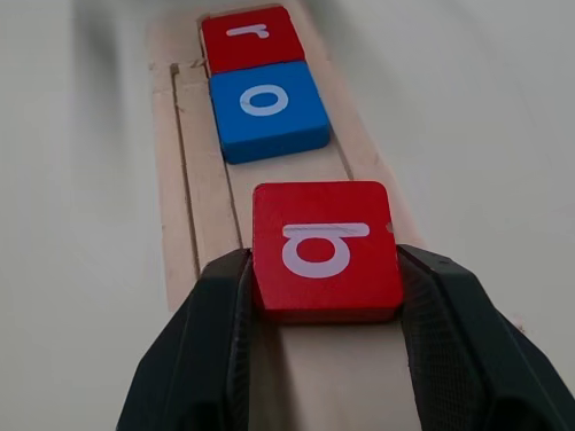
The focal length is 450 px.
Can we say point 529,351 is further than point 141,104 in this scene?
No

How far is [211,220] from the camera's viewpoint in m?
0.119

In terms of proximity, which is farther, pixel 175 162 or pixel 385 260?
pixel 175 162

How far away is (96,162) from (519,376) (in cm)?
13.0

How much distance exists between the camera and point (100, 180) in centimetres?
13.9

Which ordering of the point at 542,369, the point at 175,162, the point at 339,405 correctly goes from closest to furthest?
the point at 542,369, the point at 339,405, the point at 175,162

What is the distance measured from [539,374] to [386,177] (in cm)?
7.3

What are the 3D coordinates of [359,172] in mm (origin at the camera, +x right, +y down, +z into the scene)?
(20, -12, 128)

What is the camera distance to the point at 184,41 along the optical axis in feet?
0.555

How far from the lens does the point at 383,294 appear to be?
9.0 centimetres

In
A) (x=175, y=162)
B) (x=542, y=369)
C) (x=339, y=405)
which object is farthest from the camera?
(x=175, y=162)

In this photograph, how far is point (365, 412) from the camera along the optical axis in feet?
0.293

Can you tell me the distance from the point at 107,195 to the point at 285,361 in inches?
2.97

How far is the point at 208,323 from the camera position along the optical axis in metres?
0.068

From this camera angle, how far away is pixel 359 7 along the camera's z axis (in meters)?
0.188

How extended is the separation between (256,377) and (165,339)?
0.118 feet

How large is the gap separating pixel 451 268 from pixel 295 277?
3.0 cm

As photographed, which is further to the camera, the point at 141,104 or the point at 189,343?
the point at 141,104

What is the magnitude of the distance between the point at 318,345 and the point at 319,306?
0.016 metres

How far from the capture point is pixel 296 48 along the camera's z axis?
15.0 centimetres

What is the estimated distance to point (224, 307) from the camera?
72mm

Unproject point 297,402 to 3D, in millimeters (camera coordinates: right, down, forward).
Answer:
(2, 38, 92)

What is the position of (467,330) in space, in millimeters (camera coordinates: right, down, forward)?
(26, 17, 66)
